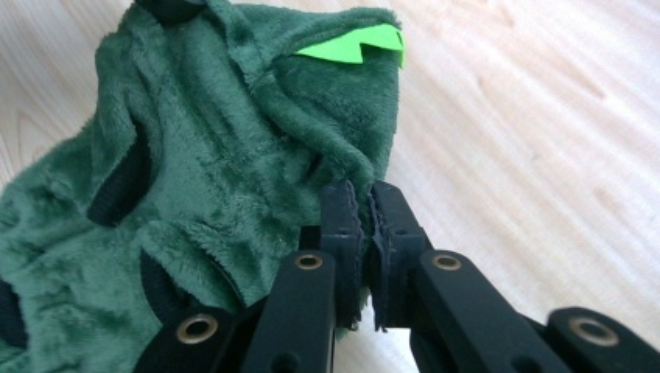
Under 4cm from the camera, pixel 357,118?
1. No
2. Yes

1. No

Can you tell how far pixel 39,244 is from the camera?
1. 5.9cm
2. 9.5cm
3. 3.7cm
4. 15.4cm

4. 15.4cm

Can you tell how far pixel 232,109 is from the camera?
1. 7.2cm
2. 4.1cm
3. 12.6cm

3. 12.6cm

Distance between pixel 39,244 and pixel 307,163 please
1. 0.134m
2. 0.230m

1. 0.134m

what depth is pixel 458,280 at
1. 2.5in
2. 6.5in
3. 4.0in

1. 2.5in

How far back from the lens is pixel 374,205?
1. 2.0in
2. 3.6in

2. 3.6in

